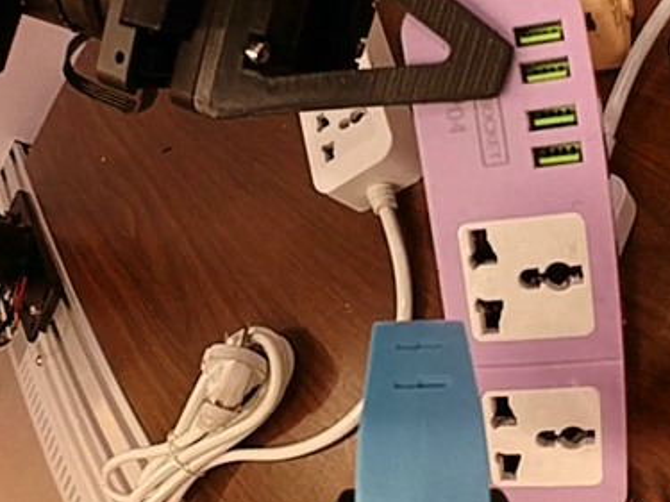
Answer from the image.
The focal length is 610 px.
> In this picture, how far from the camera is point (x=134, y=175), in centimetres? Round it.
48
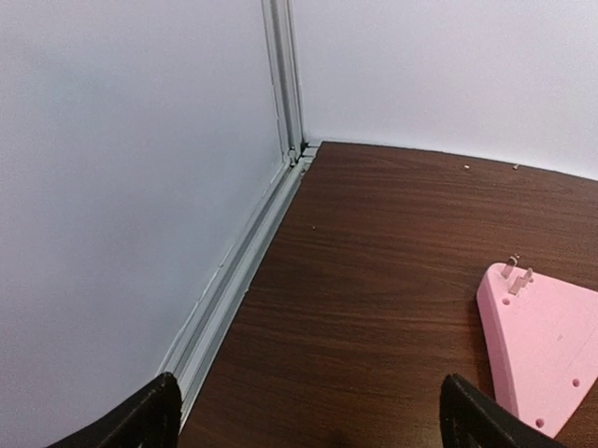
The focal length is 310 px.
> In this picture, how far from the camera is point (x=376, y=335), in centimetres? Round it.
21
